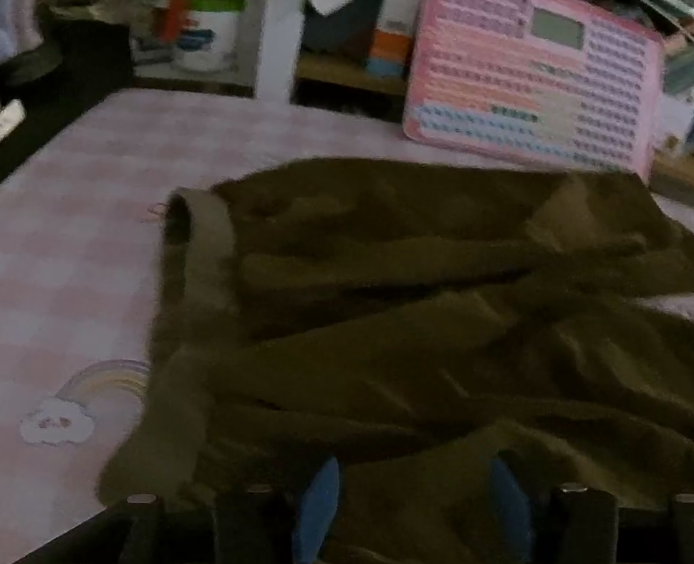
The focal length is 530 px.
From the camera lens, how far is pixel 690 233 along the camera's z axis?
1.603ft

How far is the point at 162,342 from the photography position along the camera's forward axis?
0.871 feet

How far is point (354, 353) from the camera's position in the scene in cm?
25.9

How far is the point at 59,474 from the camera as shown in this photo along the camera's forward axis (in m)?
0.21

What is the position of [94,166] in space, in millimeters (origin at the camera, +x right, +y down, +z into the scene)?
(-218, -101, 418)

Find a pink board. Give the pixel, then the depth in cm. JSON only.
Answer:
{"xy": [530, 77], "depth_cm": 54.2}

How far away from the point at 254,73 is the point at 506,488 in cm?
62.3

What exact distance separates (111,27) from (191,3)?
0.10 meters

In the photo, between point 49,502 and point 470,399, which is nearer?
point 49,502

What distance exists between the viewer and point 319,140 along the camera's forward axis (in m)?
0.51

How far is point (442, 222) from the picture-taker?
0.40m

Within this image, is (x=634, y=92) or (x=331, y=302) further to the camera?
(x=634, y=92)

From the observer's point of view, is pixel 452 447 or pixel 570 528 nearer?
pixel 570 528

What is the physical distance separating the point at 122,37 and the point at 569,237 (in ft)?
1.78

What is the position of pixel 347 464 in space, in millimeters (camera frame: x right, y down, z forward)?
(-1, 77, 218)

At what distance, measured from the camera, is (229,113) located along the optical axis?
53.9cm

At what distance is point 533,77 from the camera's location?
54.2cm

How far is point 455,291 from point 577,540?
24.8 cm
